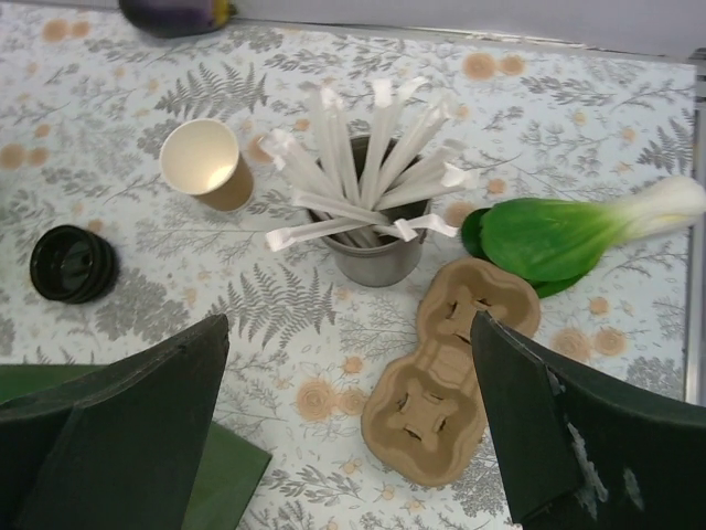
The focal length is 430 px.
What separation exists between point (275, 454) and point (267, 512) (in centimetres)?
5.9

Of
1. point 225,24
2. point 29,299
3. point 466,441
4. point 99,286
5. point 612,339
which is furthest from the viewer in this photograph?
point 225,24

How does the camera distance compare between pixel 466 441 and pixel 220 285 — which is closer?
pixel 466 441

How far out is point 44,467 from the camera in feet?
0.204

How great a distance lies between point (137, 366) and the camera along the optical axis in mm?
98

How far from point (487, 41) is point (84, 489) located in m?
0.623

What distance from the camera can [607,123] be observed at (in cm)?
50.9

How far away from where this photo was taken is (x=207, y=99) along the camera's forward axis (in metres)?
0.575

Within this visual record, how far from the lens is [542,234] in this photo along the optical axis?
1.366 feet

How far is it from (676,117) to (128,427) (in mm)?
630

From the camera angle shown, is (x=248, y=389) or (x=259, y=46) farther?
(x=259, y=46)

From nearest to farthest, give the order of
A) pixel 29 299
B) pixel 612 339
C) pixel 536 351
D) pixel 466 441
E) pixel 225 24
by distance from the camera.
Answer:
pixel 536 351
pixel 466 441
pixel 612 339
pixel 29 299
pixel 225 24

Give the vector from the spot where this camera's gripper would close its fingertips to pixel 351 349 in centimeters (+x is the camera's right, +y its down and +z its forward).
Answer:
(-0.1, 6.9, 33.4)

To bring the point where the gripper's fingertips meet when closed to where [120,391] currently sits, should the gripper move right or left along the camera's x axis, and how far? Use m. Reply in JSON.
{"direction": "left", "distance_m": 0.043}

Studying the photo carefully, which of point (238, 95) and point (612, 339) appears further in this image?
point (238, 95)

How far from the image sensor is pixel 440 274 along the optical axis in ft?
1.402

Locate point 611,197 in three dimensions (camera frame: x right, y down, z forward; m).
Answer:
(0.295, -0.083, 0.490)

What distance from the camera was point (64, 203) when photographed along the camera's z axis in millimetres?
564

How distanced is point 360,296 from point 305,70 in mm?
311

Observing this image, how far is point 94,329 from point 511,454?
0.541m

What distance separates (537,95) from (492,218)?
209mm

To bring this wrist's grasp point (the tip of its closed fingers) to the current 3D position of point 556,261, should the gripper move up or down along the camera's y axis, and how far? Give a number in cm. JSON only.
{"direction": "up", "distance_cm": 2.8}

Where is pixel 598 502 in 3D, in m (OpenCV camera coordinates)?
(0.042, 0.040, 0.073)

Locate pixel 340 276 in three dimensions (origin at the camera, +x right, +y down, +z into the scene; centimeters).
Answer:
(-1.5, 0.8, 50.3)

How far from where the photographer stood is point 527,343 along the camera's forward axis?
11.6 cm

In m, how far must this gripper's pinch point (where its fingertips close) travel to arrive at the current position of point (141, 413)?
0.074

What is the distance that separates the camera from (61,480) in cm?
6.6
